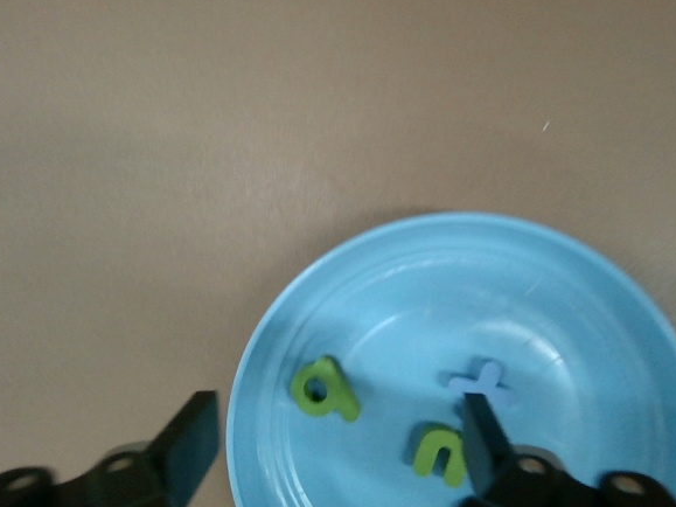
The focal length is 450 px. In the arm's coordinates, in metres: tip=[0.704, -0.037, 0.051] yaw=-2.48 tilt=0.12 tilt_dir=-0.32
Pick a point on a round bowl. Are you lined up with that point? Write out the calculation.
Round bowl: at (323, 390)
Where the gripper would land: (352, 385)
Offset right in the image ≈ -0.014 m
Offset up in the image ≈ -0.003 m
Image right, in the arm's axes = (cos(yaw), sin(yaw)) = (cos(-2.48), sin(-2.48)) = (-0.789, -0.614)
Image up, in the arm's axes = (-sin(yaw), cos(yaw)) = (0.614, -0.789)
Move = offset right × image right + offset up × image up = -0.014 × (-0.789, -0.614) + (-0.003) × (0.614, -0.789) = (0.009, 0.011) m
Goal = tip + move = (0.704, -0.037) + (0.009, 0.011) = (0.713, -0.026) m
Length of the move = √(0.009² + 0.011²) = 0.014 m
Lined up (within 0.02 m)? 0.014 < 0.02, so yes
